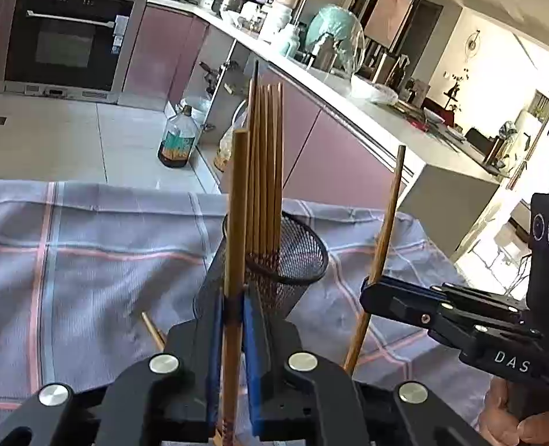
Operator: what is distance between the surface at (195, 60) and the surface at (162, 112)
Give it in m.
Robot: 0.51
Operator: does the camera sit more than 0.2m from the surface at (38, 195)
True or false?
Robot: True
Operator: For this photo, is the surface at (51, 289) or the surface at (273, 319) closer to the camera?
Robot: surface at (273, 319)
